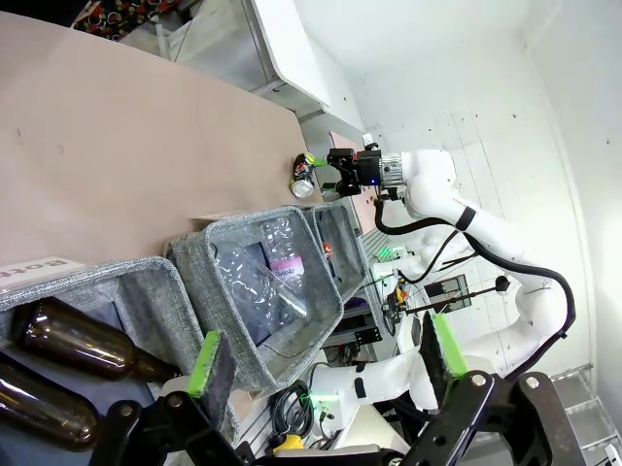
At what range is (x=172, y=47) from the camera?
1.75 metres

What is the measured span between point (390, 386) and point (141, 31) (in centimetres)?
215.1

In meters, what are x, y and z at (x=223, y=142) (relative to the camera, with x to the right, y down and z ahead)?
(-0.168, -0.182, 0.639)

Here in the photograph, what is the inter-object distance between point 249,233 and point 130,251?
257mm

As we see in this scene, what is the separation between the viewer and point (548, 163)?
292.0cm

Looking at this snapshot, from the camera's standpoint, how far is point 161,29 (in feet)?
5.95

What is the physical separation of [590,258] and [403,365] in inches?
134.00

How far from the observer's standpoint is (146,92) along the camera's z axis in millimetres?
465

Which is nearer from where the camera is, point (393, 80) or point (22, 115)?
point (22, 115)

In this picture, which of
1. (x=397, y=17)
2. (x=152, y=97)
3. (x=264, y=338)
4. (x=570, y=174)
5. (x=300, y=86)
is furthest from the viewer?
(x=570, y=174)

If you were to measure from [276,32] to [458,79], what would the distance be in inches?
104.46

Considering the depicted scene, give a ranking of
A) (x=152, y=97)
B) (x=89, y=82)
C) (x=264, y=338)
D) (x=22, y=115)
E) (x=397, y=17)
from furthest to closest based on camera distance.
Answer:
(x=397, y=17)
(x=264, y=338)
(x=152, y=97)
(x=89, y=82)
(x=22, y=115)

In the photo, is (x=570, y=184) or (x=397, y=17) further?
(x=570, y=184)

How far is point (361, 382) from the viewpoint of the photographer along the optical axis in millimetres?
861

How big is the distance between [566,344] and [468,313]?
4.309ft

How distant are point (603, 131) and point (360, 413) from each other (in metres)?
2.86

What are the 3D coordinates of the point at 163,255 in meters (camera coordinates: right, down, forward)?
(-0.192, 0.023, 0.431)

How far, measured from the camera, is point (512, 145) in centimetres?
303.4

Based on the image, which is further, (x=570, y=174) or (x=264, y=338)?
(x=570, y=174)

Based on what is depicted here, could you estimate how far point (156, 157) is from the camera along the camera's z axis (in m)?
0.46

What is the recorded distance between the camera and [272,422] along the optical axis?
742mm

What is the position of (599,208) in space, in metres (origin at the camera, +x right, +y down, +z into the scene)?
(2.699, -0.282, 2.512)

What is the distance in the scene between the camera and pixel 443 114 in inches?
127.16
